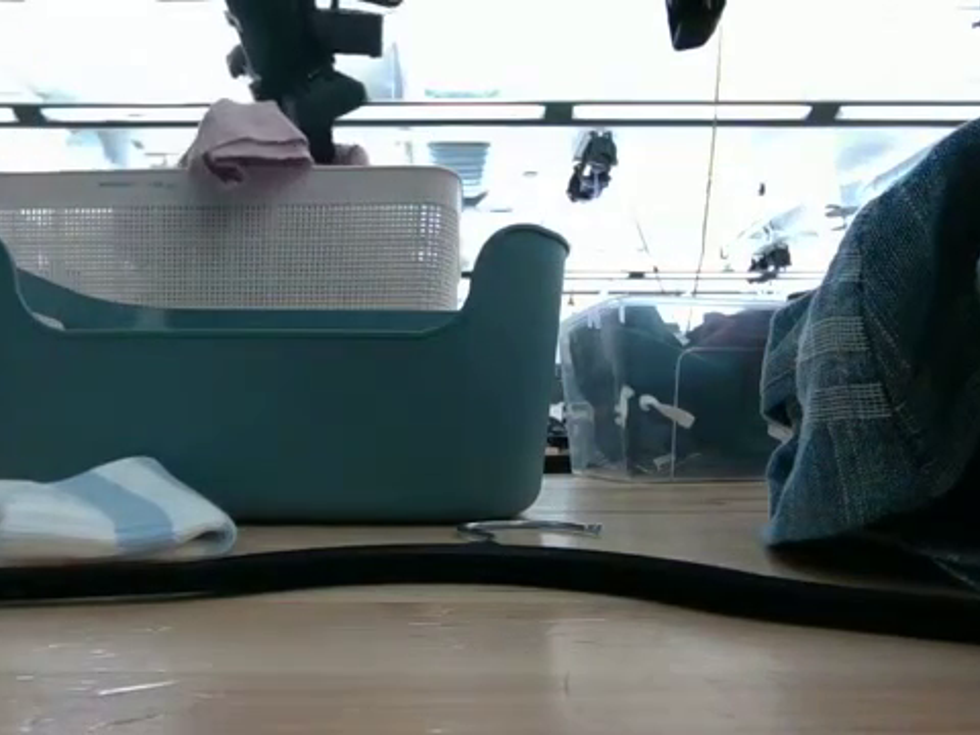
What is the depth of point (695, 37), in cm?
41.1
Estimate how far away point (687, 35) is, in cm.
40.7
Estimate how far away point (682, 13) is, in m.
0.42
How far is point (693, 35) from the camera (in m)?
0.41
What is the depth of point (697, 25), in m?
0.40
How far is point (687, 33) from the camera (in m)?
0.41
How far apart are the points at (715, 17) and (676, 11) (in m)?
0.04
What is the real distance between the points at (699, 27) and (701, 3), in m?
0.02
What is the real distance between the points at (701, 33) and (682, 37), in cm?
1.1
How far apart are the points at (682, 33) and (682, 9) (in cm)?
3.0
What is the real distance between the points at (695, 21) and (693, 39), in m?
0.02
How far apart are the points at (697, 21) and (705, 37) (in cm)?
2.3
